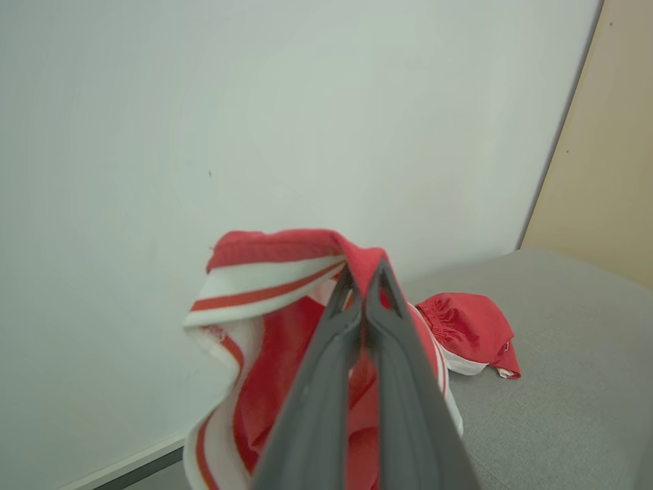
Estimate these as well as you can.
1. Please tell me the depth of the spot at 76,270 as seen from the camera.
The camera is 19.0 in from the spot at 76,270.
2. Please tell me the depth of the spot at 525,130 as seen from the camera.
The camera is 47.0 in from the spot at 525,130.
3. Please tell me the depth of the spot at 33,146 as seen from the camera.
The camera is 16.3 in from the spot at 33,146.
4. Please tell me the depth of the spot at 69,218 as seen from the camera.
The camera is 18.1 in from the spot at 69,218.
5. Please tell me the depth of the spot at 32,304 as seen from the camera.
The camera is 18.2 in from the spot at 32,304.
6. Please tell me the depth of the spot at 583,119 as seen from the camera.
The camera is 47.8 in from the spot at 583,119.
